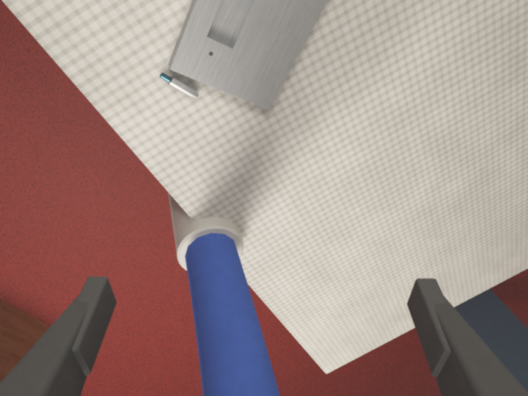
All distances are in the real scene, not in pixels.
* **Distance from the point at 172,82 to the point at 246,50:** 79 millimeters
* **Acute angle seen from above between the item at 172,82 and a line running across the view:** 38 deg
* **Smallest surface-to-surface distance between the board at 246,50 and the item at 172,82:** 9 millimeters
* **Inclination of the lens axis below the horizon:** 50 deg
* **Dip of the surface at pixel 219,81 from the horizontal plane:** 0 deg
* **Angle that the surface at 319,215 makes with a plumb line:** 90 deg
